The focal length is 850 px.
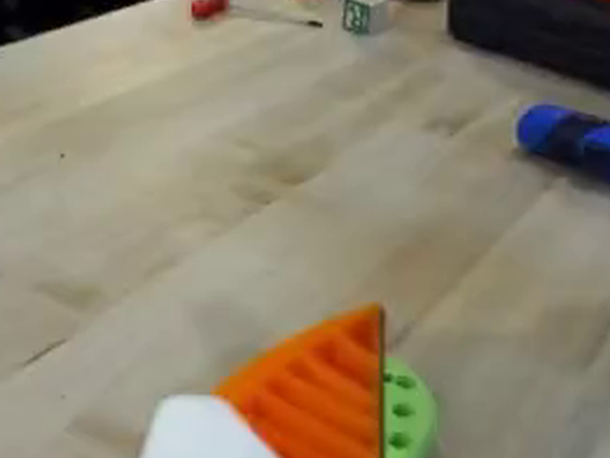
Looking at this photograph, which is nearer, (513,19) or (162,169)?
(162,169)

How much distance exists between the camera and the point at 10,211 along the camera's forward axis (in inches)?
20.72

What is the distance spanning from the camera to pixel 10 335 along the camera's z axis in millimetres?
430

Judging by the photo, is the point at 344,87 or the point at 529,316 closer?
the point at 529,316

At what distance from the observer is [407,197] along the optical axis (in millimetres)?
578

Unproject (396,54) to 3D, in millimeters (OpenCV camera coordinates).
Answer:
(86, -160, 801)

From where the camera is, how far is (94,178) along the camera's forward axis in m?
0.57

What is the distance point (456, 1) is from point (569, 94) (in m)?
0.15

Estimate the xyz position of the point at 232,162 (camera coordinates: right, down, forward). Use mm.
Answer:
(-49, -45, 599)

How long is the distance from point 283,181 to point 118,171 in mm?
108

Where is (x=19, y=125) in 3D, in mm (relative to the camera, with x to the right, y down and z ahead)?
(-198, -71, 621)

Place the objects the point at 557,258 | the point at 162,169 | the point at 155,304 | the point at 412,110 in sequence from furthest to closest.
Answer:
the point at 412,110 > the point at 162,169 > the point at 557,258 > the point at 155,304

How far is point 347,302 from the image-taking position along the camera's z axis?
47.1cm

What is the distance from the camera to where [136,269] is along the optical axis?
19.05 inches

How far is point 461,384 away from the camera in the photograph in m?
0.42

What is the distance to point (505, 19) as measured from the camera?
799mm

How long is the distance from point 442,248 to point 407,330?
9.0 cm

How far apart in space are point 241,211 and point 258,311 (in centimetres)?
10.5

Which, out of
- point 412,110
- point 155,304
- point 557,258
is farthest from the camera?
point 412,110

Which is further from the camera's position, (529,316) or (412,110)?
(412,110)

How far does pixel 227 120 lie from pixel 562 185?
25.3cm

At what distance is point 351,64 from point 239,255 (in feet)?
1.06

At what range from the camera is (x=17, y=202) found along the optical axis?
0.54m
